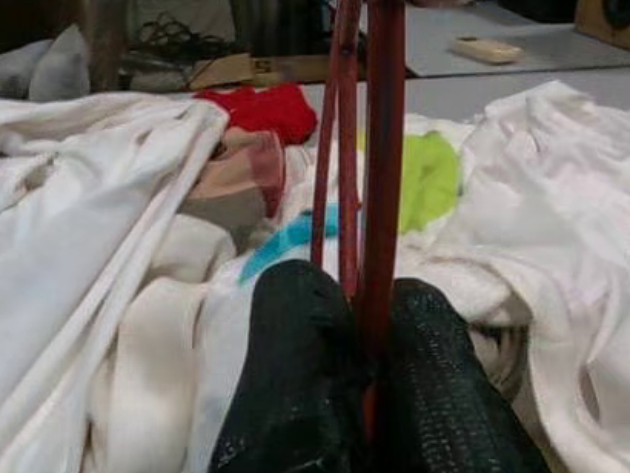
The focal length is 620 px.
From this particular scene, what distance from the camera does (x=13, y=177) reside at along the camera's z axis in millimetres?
325

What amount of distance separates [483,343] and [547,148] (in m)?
0.233

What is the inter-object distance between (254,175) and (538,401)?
0.565 ft

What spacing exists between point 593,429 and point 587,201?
204mm

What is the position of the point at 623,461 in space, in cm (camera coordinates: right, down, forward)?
(10.0, 7.3, 20.4)

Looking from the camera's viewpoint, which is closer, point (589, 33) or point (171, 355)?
point (171, 355)

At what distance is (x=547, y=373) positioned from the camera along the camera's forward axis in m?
0.228

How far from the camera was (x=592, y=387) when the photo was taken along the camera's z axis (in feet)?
0.745

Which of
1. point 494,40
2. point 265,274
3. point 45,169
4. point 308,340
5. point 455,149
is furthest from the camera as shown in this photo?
point 494,40

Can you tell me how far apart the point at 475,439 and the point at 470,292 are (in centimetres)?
18.1

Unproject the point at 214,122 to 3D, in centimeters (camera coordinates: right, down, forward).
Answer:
(-6.0, -6.7, 36.9)

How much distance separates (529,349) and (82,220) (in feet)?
0.627

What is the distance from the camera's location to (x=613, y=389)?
0.727ft

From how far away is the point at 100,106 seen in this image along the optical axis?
1.269ft

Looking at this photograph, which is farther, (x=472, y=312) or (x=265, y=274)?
(x=472, y=312)

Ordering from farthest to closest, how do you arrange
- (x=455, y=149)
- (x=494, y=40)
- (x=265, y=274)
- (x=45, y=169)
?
1. (x=494, y=40)
2. (x=455, y=149)
3. (x=45, y=169)
4. (x=265, y=274)

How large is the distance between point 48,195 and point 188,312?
0.427 ft

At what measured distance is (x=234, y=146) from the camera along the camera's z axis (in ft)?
1.132

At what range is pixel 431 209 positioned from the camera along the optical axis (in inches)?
15.21

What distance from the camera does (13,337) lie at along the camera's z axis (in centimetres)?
24.7

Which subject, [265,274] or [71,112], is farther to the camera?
[71,112]

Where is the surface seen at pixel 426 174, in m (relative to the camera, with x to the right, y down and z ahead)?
(0.075, -0.042, 0.424)

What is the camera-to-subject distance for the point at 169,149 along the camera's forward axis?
1.030 feet
